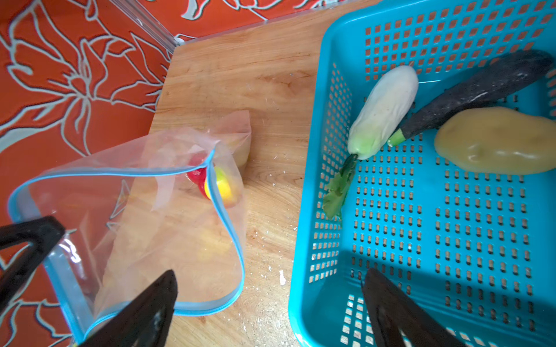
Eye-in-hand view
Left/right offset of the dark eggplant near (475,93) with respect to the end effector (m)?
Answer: 0.238 to the right
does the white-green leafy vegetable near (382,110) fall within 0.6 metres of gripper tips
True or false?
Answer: true
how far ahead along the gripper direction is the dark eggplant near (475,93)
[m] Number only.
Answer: 0.172
